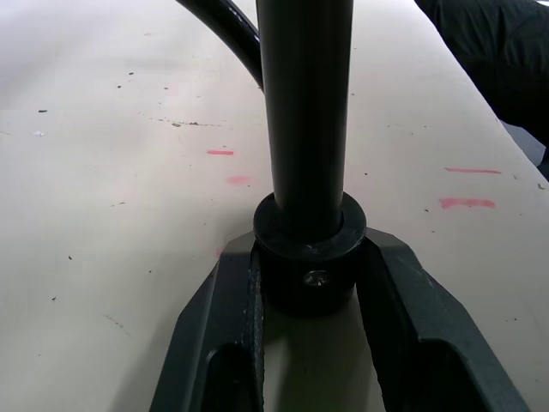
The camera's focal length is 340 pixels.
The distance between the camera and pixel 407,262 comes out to 7.1 centimetres.
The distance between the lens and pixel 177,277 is 9.8 centimetres.
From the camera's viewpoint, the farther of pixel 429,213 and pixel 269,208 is pixel 429,213.
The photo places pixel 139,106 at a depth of 16.2 centimetres.
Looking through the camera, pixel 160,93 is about 16.9 centimetres away.
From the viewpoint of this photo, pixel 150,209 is 11.7 centimetres away.
